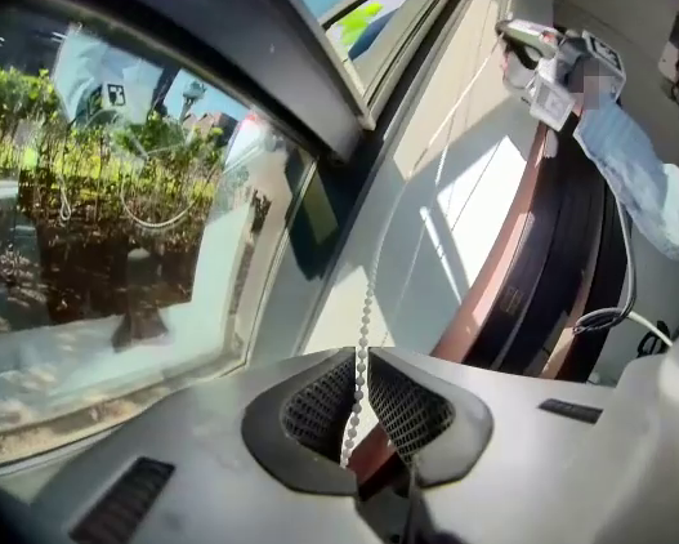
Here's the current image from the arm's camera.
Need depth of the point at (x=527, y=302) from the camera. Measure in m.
The range from the camera to the point at (x=527, y=302) is 0.282 metres.
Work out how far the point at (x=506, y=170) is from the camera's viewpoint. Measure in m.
Seen from the camera, the point at (x=506, y=170) lies at a depth of 0.234 metres.
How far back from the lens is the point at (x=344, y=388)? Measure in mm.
From the viewpoint of this photo, the point at (x=344, y=388) is 92 millimetres away.
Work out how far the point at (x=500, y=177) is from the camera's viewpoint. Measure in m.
From the lens, the point at (x=500, y=177) is about 0.242 metres away.
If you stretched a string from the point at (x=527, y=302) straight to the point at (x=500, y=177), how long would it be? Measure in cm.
The distance of the point at (x=527, y=302) from the point at (x=500, y=177) is about 24.9 centimetres.
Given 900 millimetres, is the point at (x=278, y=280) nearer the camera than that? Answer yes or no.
Yes.
